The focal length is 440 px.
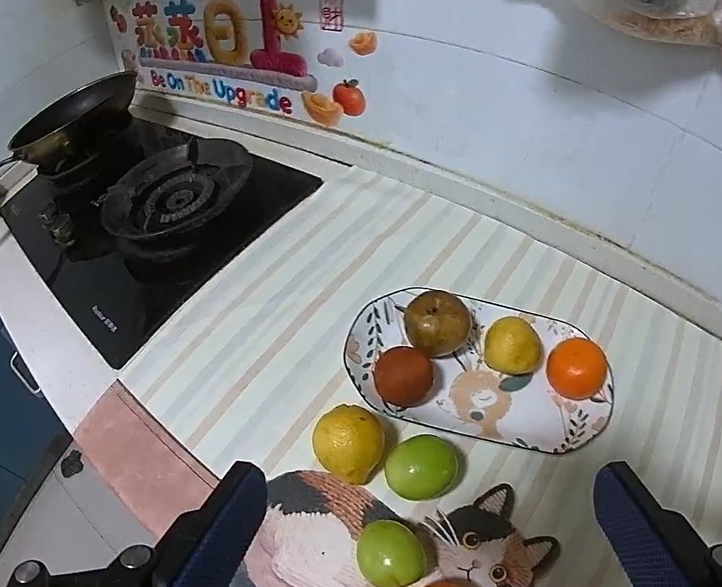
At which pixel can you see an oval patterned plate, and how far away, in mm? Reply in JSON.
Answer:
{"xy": [575, 424], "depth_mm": 373}

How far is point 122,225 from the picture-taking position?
1.897ft

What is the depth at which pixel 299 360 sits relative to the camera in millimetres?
456

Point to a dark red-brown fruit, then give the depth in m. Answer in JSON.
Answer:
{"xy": [402, 376], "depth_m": 0.374}

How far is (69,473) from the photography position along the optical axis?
112.5cm

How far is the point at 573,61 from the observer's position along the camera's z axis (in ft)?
1.241

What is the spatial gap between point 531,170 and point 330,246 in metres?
0.274

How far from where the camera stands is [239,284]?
53.0 cm

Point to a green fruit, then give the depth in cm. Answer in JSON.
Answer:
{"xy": [422, 467], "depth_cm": 32.8}

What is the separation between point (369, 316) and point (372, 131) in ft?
1.047

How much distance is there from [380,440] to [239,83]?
68.2cm

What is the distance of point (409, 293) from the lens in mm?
475

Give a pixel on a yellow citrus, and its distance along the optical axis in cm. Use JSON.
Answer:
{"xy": [512, 344], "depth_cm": 38.8}

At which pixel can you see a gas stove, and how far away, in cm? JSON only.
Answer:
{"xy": [170, 214], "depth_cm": 59.3}

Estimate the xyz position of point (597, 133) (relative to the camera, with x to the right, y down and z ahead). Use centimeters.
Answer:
(25.6, -18.8, 41.6)

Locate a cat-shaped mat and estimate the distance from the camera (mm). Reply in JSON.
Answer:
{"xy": [312, 534], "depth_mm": 339}

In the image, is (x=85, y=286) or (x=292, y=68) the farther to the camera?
(x=292, y=68)

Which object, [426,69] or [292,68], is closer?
[426,69]

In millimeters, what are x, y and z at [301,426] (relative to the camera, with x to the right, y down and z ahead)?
(-60, 127, 408)

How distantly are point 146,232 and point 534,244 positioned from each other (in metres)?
0.543

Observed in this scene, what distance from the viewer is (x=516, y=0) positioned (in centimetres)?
36.8

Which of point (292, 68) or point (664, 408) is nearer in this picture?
point (664, 408)

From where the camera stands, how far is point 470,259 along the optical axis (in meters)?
0.537
